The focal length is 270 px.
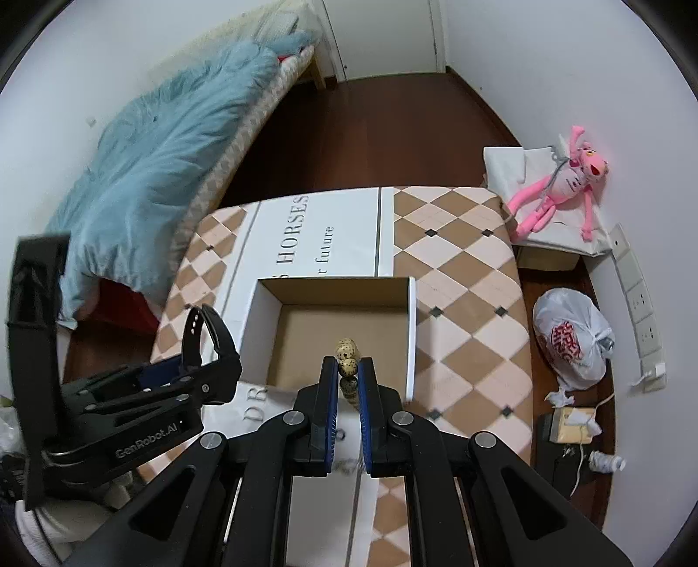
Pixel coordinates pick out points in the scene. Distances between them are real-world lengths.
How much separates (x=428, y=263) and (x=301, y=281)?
0.541ft

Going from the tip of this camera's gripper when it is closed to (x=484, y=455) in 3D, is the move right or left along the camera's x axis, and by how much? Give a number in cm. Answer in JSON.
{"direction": "right", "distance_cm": 3.6}

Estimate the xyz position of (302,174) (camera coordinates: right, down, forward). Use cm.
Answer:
(-21.1, -59.1, 119.4)

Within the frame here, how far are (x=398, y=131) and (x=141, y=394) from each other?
1.494 meters

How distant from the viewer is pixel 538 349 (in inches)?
24.54

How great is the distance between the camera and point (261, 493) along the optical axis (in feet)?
0.154

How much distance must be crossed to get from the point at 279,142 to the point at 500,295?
1.556 metres

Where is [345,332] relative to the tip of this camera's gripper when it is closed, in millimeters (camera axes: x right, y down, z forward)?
(-2, 7, 192)

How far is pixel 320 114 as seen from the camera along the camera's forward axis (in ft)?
4.885

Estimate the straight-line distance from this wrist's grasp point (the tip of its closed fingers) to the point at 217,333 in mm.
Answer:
103

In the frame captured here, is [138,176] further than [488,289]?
Yes

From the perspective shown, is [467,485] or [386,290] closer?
[467,485]

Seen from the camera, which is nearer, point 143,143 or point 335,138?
point 143,143

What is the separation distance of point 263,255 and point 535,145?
1129 millimetres

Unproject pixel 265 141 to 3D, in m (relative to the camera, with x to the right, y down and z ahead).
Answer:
(-0.519, -0.994, 1.459)

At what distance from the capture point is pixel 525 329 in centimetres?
27.2

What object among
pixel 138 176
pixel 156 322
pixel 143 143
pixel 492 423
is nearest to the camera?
pixel 492 423

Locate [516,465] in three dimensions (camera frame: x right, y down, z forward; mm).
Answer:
(45, 45, 50)

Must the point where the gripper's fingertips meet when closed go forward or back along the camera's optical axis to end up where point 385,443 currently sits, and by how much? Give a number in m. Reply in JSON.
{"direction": "back", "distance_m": 0.059}

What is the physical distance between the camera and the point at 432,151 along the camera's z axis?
1093 mm

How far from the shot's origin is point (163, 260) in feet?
1.473

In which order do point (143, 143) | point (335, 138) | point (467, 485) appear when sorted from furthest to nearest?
1. point (335, 138)
2. point (143, 143)
3. point (467, 485)

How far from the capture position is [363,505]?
0.228m

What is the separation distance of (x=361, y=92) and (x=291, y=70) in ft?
2.399

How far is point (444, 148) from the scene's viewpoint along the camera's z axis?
109.2 cm

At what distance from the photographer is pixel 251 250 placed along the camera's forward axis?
0.420 metres

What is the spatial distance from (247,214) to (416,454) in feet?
1.623
